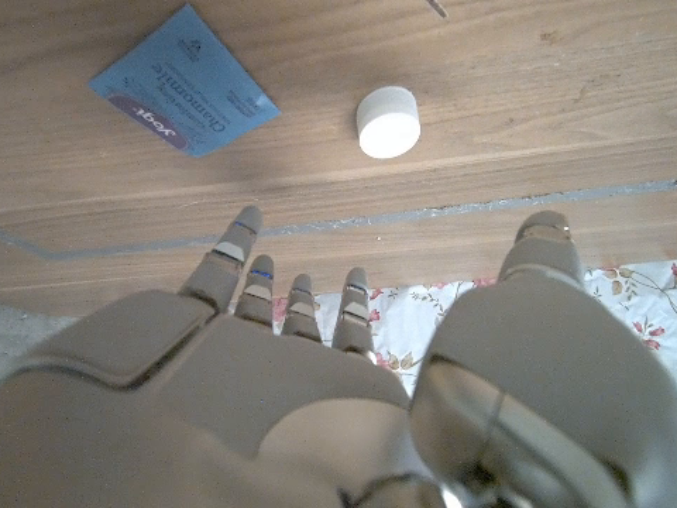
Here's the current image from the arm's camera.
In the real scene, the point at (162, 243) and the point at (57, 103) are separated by 0.176 metres, point to point.
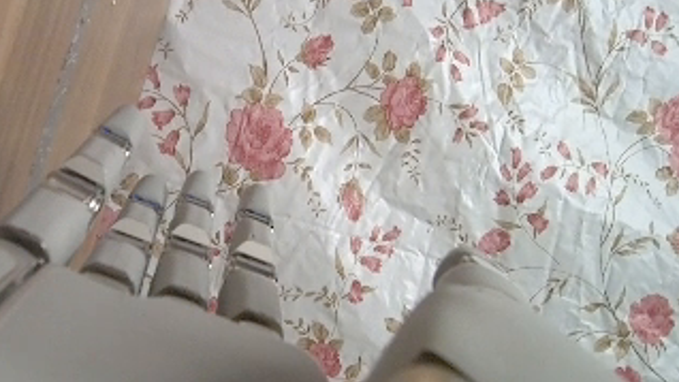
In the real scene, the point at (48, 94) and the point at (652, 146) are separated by 0.720 metres, point to point.
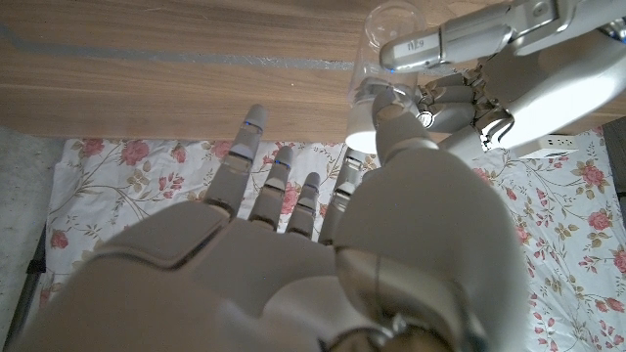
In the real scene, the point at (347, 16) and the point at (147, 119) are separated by 0.436 metres, point to point.
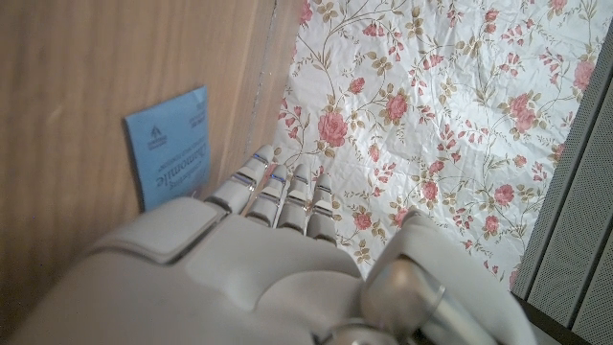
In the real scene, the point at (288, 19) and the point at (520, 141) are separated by 0.696 metres, point to point.
